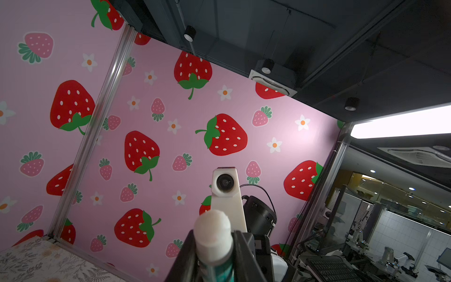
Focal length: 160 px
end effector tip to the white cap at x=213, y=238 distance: 1.3in
